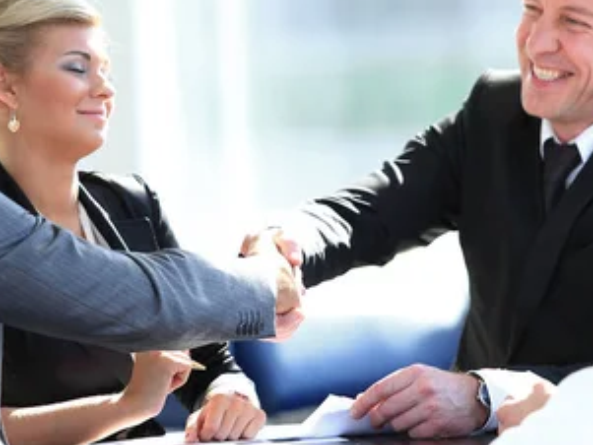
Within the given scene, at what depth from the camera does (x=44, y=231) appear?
498 cm

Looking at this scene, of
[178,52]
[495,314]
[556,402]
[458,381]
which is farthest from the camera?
[178,52]

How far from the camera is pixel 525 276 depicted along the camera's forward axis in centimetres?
606

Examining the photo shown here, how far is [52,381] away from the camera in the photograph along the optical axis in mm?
5990

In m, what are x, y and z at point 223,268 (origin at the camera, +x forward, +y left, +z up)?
(5.29, 0.11, -0.07)

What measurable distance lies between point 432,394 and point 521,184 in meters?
1.22

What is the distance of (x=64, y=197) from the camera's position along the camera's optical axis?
617 cm

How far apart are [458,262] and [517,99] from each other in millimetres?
1242

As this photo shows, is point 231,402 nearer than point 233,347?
Yes

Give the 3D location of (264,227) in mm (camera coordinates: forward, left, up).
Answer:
(6566, 59, -9)

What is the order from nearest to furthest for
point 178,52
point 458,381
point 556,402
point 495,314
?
point 556,402
point 458,381
point 495,314
point 178,52

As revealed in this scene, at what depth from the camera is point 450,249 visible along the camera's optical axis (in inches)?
364

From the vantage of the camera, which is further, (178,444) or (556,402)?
(178,444)

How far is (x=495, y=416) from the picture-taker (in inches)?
209

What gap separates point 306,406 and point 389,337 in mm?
245

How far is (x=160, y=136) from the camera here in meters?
11.1

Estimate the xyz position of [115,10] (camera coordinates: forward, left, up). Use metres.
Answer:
(10.90, 0.56, 0.65)

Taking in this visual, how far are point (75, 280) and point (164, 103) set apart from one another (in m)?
6.26

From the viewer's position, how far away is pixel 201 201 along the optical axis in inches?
446

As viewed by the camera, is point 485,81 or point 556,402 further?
point 485,81

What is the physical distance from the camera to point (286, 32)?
37.9ft

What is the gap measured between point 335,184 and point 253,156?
288 mm

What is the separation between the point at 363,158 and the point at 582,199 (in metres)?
5.56
